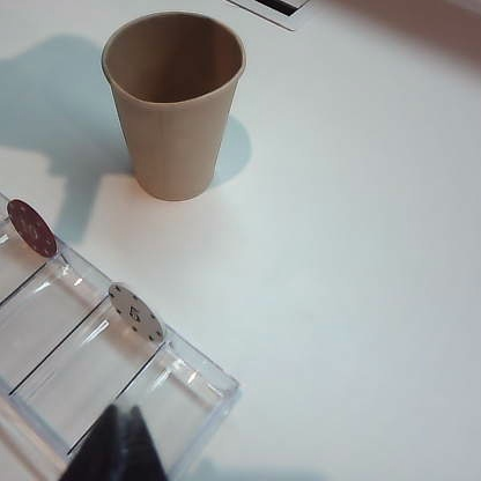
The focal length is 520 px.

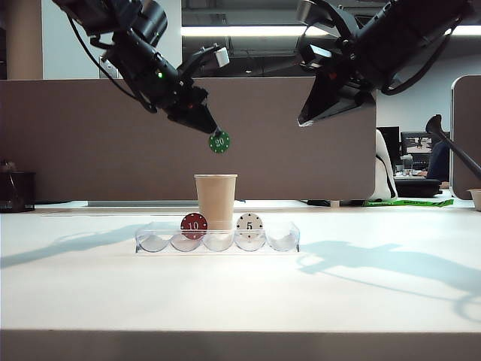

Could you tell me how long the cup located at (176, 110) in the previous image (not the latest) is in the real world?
10.6 centimetres
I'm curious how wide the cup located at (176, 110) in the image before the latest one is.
6.6 centimetres
